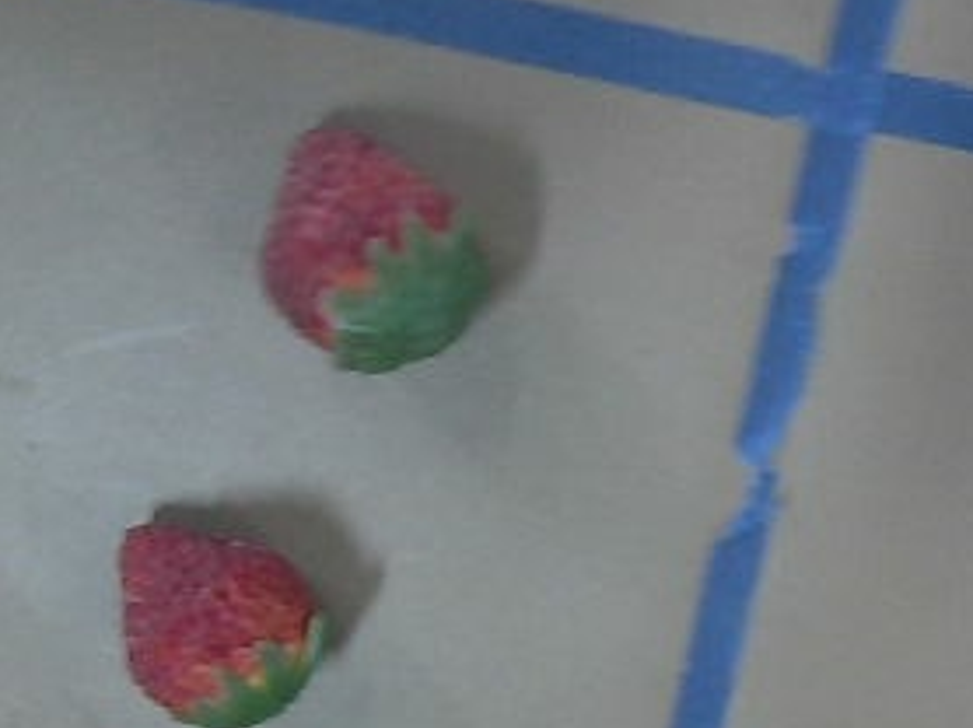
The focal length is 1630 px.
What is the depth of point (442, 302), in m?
0.242
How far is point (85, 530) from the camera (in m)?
0.282
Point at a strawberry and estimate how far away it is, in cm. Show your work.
Position in the image: (376, 267)
Opposite edges: (282, 190), (459, 332)
Apparent size = √((459 − 282)² + (332 − 190)²) = 227 px
Actual size ≈ 3.3 cm
Depth = focal length × actual size ÷ apparent size = 1630 × 3.3 ÷ 227 = 23.7 cm
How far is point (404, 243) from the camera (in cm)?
23.7
